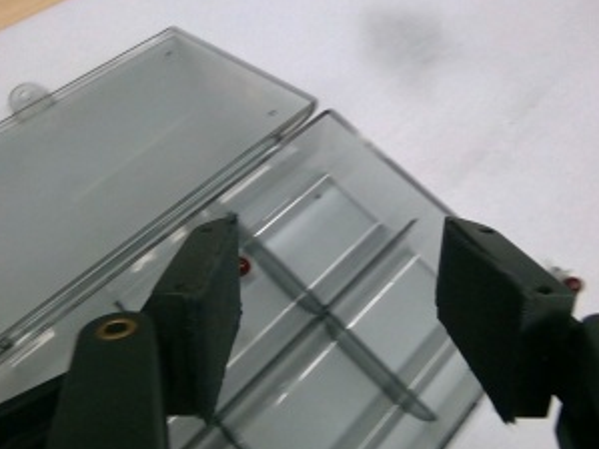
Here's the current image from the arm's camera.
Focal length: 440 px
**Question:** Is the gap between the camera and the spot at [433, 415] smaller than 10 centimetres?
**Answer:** nope

